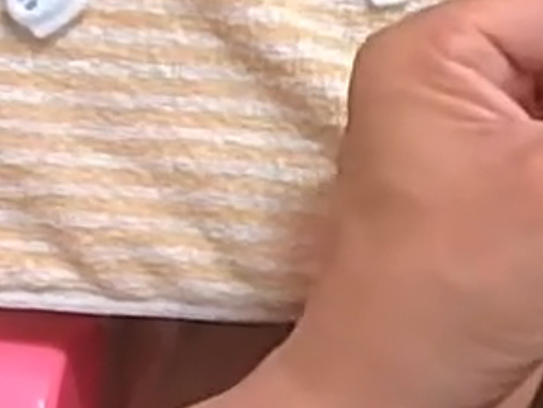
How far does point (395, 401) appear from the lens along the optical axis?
26.5 centimetres

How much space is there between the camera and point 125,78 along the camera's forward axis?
1.138ft

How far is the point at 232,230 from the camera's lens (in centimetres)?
34.5

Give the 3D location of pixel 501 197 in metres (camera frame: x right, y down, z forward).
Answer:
(0.047, -0.001, 0.260)

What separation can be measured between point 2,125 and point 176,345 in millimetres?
91

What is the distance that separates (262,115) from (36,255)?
75 millimetres

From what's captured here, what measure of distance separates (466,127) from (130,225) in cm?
11.0

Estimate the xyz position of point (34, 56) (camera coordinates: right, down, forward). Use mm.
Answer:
(-67, -41, 346)

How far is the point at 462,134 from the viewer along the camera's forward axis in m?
0.27

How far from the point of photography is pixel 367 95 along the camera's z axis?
287 millimetres

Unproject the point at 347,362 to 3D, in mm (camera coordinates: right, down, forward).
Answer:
(16, 34, 265)

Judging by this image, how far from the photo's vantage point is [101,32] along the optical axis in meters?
0.34

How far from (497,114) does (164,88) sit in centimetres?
10.5

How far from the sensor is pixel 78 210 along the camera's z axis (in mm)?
343

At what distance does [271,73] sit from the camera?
1.118 feet

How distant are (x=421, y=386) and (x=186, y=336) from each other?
136 mm

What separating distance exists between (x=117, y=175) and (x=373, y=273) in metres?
0.10

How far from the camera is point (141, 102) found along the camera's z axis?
346 mm
